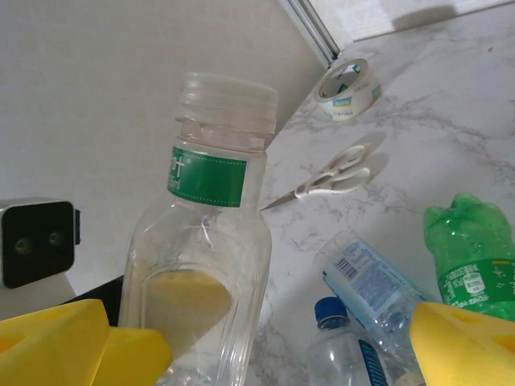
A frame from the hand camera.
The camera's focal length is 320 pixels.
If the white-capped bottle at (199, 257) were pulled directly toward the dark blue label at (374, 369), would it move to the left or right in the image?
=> right
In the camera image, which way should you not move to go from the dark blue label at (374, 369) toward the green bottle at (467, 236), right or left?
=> left
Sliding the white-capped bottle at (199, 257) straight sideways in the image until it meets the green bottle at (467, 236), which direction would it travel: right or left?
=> right
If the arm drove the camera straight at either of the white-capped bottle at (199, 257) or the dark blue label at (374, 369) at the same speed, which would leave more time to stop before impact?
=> the dark blue label
